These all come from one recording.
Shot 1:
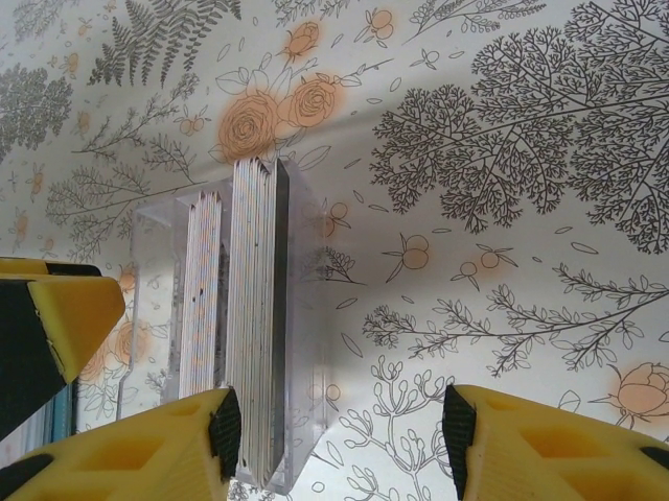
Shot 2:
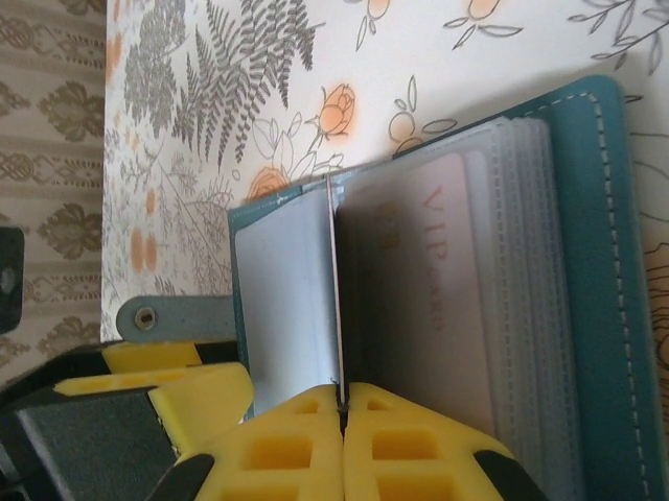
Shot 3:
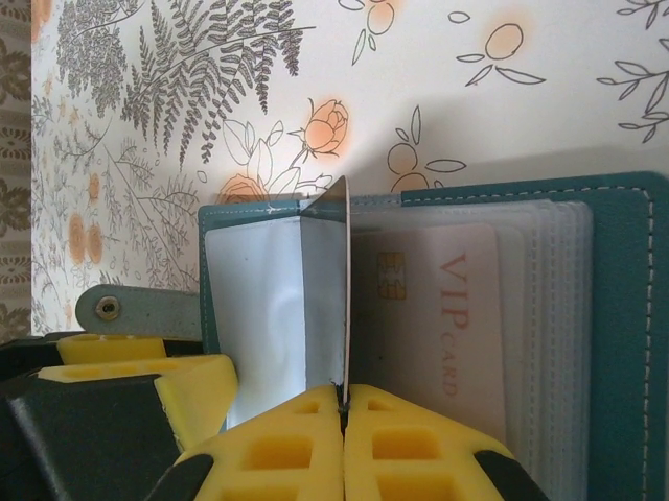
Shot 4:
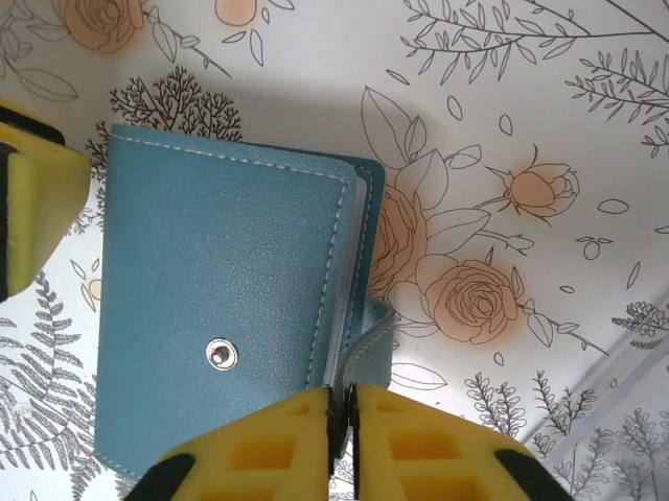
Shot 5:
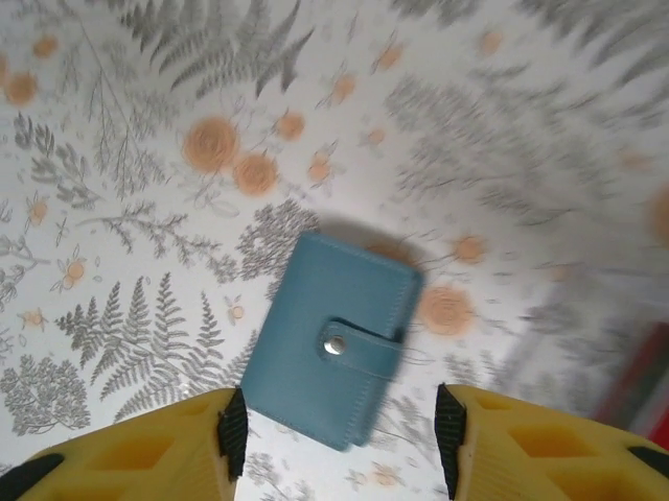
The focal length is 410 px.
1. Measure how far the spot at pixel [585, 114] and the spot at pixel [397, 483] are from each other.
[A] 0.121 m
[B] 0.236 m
B
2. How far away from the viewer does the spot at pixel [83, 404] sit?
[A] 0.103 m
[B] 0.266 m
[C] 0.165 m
B
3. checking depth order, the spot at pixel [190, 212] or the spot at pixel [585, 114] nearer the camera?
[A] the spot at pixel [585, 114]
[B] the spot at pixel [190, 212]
A
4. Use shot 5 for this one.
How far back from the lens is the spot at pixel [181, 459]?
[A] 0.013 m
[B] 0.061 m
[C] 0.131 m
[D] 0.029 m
B
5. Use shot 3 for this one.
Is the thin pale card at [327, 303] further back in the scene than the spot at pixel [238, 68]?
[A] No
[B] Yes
A
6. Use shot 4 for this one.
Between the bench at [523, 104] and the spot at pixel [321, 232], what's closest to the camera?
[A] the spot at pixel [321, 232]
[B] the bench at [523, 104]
A
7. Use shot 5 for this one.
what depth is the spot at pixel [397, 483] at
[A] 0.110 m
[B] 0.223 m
B
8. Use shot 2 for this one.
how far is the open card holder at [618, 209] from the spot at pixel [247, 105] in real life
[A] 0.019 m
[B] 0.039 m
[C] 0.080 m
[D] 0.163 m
D
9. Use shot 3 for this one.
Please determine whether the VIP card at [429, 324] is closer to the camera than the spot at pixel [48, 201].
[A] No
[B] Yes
B
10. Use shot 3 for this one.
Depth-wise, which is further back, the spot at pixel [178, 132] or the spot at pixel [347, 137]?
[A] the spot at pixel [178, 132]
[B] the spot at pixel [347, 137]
A
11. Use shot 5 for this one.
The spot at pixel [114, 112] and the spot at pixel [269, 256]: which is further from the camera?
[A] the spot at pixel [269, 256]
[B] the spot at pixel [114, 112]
B
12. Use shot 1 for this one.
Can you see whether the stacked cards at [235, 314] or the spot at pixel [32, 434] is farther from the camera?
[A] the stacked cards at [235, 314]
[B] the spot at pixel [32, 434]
B
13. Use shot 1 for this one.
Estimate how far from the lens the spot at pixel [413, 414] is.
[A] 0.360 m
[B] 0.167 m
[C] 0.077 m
B
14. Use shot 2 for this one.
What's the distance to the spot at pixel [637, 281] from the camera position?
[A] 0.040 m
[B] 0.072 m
B
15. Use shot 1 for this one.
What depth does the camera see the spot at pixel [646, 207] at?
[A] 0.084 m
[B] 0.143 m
B
